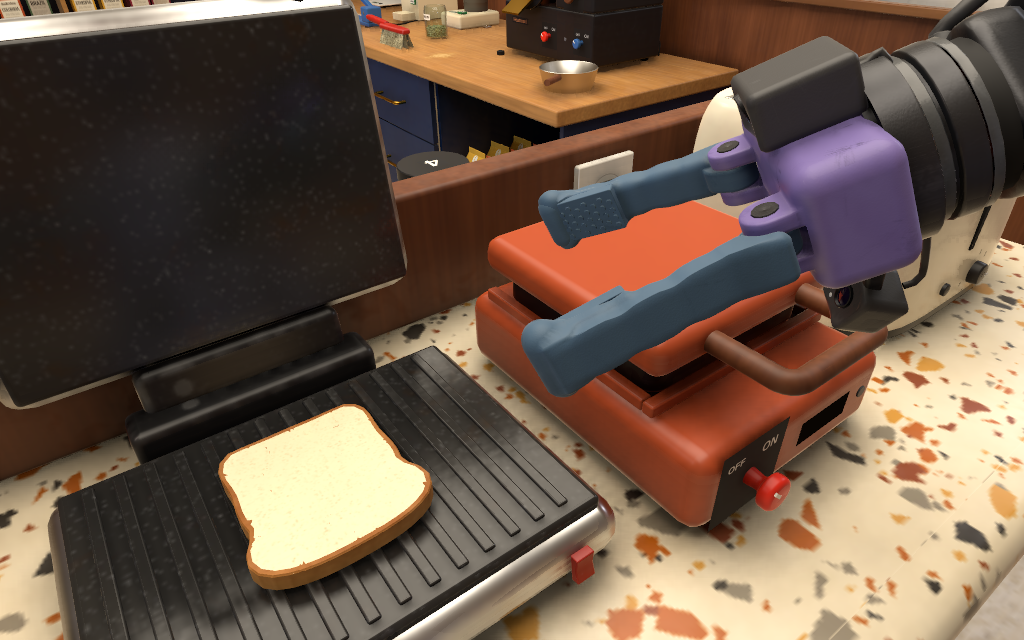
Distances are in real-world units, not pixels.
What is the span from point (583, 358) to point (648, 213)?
0.36 meters

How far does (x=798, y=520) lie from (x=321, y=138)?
431mm

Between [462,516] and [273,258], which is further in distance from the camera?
[273,258]

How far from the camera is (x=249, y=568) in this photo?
34.0 cm

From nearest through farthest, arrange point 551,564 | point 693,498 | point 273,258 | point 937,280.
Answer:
point 551,564 → point 693,498 → point 273,258 → point 937,280

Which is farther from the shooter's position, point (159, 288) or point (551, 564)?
point (159, 288)

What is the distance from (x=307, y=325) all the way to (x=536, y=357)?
12.70 inches

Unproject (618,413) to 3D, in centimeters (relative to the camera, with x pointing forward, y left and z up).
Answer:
(44.2, -7.4, -6.5)

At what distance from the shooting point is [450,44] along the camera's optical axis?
2.14 metres

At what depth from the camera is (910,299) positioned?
0.59 m

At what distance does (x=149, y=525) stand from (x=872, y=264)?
403mm

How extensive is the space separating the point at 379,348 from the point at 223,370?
176mm

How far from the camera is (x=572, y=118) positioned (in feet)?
4.93

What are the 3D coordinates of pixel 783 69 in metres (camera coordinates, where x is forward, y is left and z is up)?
(0.218, -0.093, 0.086)

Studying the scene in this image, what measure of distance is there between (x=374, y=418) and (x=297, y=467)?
73mm

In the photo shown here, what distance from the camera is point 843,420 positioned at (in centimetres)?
50.6

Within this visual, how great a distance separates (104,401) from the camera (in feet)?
1.65

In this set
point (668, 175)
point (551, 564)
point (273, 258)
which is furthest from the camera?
point (273, 258)

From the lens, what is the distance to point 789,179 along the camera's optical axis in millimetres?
208

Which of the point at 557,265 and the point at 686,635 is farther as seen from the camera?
the point at 557,265

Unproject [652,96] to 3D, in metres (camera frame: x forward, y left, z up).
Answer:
(1.627, -0.358, 0.569)

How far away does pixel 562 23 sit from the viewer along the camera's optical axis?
1779 mm

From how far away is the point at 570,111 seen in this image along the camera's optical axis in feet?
4.88
